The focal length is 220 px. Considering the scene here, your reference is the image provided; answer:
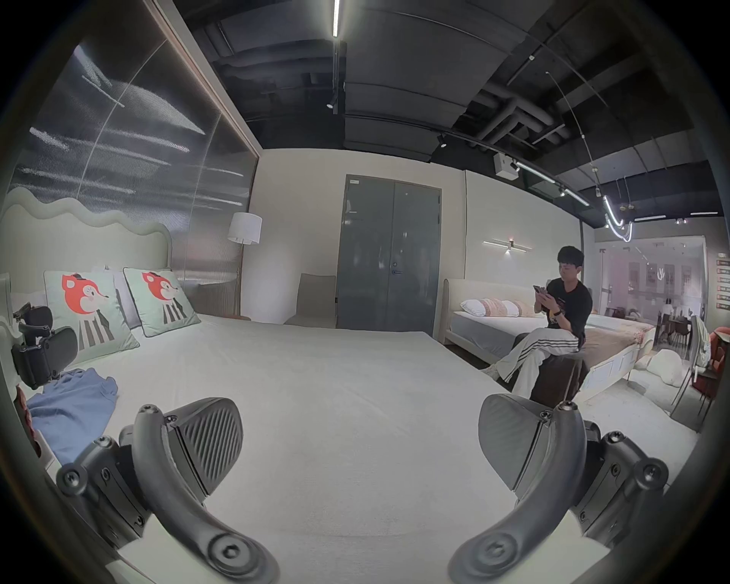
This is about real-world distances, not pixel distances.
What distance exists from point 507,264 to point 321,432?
381.5 cm

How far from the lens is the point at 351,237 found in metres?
2.887

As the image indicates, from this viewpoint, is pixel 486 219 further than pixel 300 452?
Yes

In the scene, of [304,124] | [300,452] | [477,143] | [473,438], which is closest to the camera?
[300,452]

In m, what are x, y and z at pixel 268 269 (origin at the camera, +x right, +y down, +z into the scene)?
(-1.317, -0.321, 2.750)

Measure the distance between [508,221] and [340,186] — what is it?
2.894 meters

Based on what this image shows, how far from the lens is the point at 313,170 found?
9.059 feet

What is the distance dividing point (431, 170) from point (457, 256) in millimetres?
1422

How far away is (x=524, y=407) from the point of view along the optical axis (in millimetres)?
72

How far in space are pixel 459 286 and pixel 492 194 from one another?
5.983 feet

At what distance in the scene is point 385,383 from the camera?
0.649 m

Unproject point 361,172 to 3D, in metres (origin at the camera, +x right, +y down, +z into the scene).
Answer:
(-0.050, -1.753, 2.836)

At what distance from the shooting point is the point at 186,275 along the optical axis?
157.2 cm

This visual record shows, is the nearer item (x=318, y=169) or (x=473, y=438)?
(x=473, y=438)

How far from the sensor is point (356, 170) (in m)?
2.825

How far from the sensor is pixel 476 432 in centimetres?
38.6

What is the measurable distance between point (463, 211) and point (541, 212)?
202.6 cm

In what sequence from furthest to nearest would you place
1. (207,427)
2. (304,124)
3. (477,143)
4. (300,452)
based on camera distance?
(304,124)
(477,143)
(300,452)
(207,427)

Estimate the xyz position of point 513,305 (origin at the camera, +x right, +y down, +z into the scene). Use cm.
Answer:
(213.4, 18.1, 262.1)

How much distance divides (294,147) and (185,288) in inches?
99.51

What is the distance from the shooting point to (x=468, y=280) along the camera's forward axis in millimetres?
2936

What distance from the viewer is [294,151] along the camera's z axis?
270.7 centimetres

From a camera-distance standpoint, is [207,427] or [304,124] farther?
[304,124]
